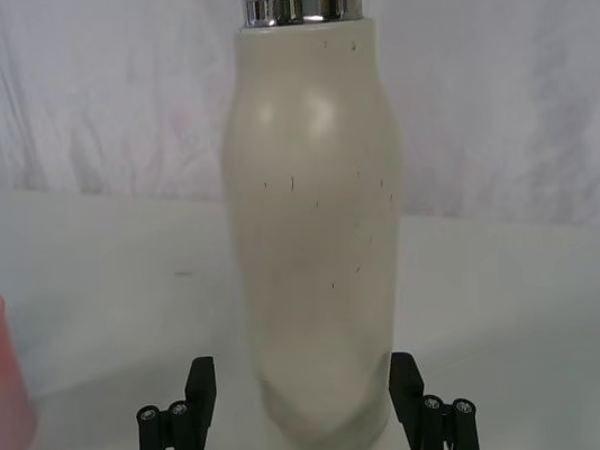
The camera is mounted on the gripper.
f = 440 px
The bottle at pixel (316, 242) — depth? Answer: 140 mm
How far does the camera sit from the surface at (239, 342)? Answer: 313 mm
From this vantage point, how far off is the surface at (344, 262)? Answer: 145 mm
